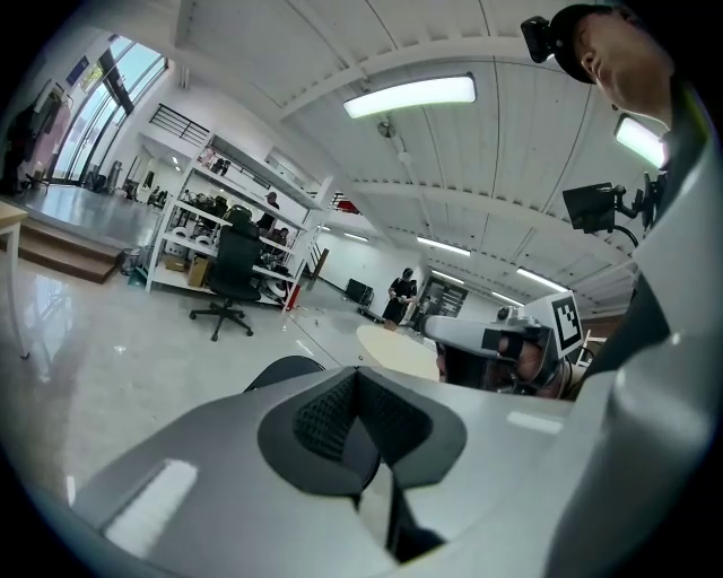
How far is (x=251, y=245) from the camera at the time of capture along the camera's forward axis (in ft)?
5.973

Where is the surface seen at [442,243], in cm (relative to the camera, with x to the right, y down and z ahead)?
(179.3, -93.1, 330.9)

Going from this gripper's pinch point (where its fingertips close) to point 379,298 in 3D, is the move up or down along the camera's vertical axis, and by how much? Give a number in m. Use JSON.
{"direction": "down", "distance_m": 0.320}

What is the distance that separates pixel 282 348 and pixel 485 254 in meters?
4.327

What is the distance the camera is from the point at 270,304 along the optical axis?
9.084ft

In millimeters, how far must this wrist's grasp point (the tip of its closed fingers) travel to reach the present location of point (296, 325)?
2669

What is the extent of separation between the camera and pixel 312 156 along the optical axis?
2447mm

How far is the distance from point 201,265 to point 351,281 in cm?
474.4

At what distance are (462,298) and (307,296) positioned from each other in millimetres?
4643

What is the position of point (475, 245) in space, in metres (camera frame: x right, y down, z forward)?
(2.595, -0.924, 3.262)

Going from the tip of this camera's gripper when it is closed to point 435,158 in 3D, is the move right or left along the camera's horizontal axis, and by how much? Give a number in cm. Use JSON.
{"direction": "right", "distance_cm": 98.9}

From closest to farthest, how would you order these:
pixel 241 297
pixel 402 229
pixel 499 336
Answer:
pixel 499 336
pixel 241 297
pixel 402 229

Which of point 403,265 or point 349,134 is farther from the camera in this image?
point 403,265

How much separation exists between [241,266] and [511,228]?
388.2 cm

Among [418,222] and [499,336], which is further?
[418,222]

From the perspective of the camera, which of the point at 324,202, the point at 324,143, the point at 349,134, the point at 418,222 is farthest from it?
the point at 418,222

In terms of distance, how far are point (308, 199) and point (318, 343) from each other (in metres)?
2.141

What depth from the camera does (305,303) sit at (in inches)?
147.95

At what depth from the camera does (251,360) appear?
4.475ft

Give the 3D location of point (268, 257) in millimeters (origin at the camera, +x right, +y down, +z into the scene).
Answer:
(-1335, -445, 2385)

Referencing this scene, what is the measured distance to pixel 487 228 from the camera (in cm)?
249.7

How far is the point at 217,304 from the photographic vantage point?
1.863m

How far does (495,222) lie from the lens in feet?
7.336

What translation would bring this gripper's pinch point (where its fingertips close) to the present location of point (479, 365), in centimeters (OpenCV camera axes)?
(12.4, 3.1, 4.2)

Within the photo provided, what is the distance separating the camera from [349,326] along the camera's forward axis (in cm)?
375.5

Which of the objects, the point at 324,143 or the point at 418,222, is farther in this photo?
the point at 418,222

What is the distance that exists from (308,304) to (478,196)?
3.767m
